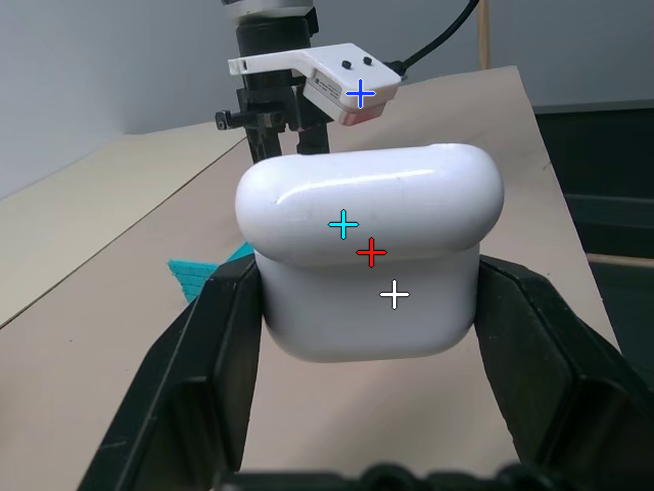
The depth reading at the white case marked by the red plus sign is 73 millimetres.
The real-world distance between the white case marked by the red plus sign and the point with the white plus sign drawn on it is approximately 15 millimetres.
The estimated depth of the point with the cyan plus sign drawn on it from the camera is 70 millimetres.
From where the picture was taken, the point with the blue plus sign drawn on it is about 212 millimetres away.
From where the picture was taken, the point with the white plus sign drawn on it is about 84 millimetres away.
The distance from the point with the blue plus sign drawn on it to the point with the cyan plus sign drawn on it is 162 millimetres.
